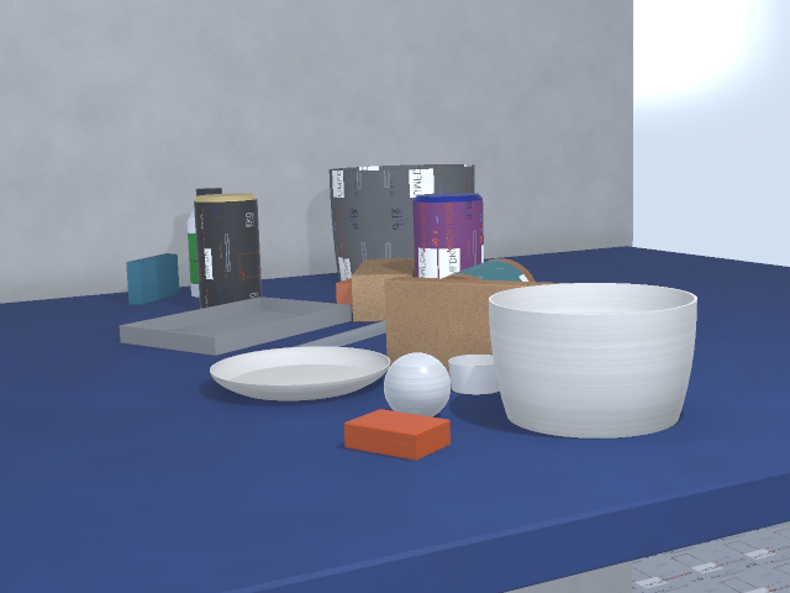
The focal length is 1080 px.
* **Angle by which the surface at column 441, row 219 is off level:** 90°
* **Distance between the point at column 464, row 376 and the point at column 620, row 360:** 15.4 cm
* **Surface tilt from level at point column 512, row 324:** 89°
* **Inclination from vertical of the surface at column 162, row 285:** 0°
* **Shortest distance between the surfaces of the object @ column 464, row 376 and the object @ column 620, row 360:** 2.5 cm
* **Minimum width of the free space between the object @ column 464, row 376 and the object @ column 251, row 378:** 4.4 cm
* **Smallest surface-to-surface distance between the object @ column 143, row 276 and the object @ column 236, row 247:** 8.5 cm
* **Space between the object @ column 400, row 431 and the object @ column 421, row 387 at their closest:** 1.8 cm
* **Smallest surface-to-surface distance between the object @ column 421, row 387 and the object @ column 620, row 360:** 2.9 cm
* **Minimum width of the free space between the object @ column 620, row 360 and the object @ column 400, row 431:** 5.1 cm
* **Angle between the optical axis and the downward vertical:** 81°
